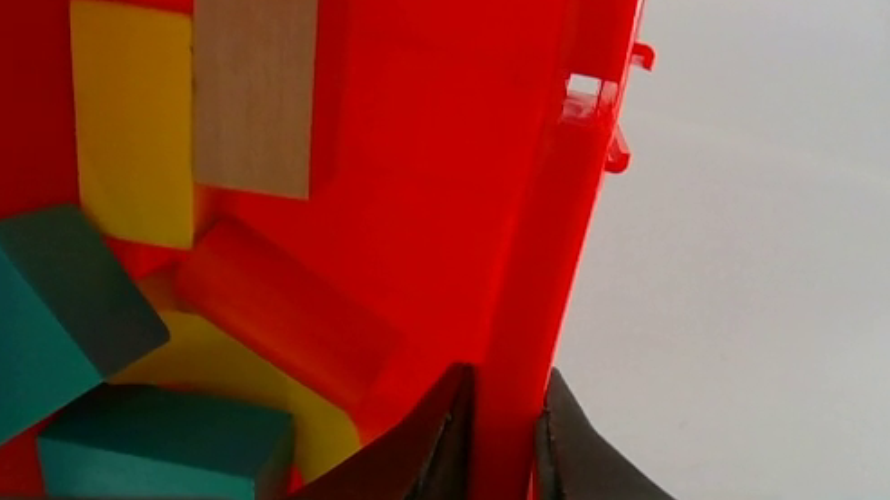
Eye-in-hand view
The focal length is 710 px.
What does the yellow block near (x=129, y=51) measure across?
29 mm
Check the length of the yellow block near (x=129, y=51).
57 mm
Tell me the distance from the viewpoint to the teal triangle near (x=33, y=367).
165 mm
